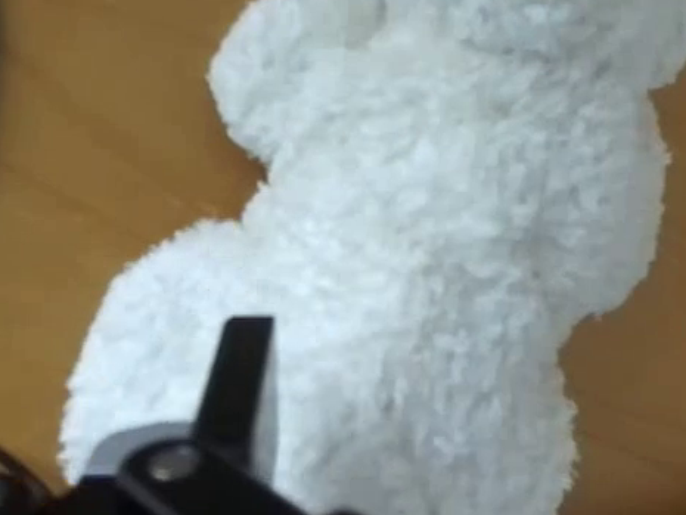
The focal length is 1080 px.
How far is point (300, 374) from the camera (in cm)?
17.7
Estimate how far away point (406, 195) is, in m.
0.194
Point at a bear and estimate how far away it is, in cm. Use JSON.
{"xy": [471, 143], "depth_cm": 19.7}
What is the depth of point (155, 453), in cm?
11.6
